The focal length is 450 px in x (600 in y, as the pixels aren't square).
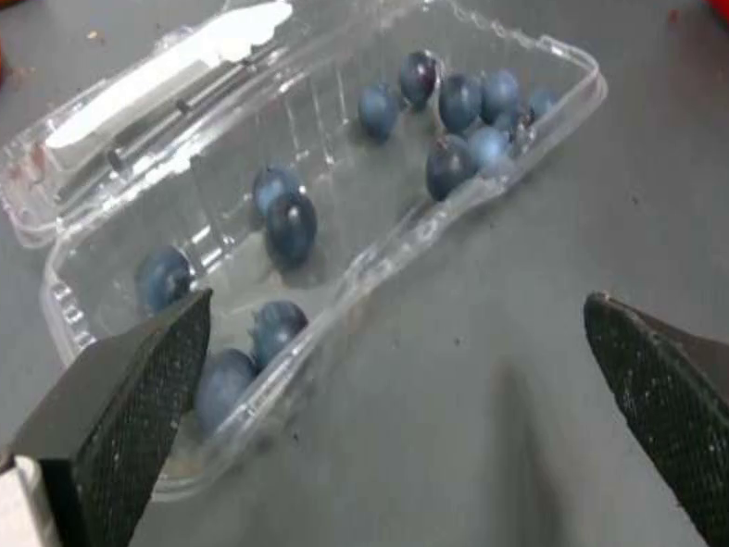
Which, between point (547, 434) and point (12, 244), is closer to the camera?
point (547, 434)

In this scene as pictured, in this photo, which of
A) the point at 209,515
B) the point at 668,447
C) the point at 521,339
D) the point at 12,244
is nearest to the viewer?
the point at 668,447

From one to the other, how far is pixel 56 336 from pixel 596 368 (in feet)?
0.621

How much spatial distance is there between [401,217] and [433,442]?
77 mm

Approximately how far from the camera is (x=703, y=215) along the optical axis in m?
0.183

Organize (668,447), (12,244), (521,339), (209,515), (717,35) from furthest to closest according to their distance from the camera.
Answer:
(717,35) → (12,244) → (521,339) → (209,515) → (668,447)

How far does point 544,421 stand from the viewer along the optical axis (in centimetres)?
13.8

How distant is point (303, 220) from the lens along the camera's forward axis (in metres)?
0.165

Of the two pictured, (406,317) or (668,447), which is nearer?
(668,447)

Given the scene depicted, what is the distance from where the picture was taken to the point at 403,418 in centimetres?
14.0

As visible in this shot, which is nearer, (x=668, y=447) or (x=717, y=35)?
(x=668, y=447)

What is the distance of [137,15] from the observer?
298mm

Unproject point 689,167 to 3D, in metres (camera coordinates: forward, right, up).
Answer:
(0.199, 0.144, 0.035)

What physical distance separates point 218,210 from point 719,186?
0.213 meters

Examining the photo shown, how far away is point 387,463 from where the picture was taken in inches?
5.23

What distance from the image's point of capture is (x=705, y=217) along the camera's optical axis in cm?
18.2

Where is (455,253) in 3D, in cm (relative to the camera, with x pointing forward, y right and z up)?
(17.6, 3.6, 0.6)

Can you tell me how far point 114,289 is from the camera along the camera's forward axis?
0.166 metres

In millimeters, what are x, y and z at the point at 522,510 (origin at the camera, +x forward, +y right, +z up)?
(125, 45, -50)

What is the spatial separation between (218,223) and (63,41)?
0.187 m

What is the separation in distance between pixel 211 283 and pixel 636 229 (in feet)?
0.554

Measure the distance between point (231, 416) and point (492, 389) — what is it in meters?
0.081

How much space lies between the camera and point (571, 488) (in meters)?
0.128
